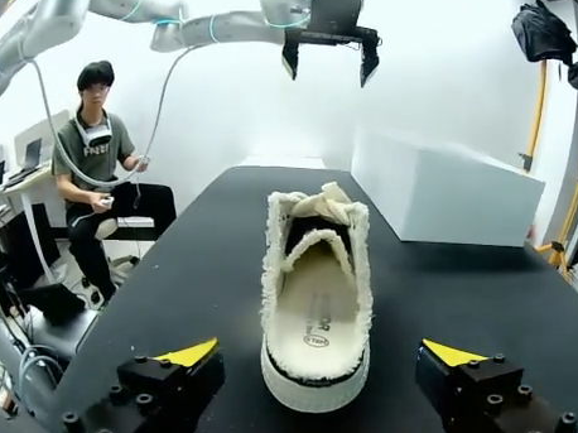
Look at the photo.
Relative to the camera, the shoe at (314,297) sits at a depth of 19.6 cm.
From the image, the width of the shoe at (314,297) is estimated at 7.8 cm.
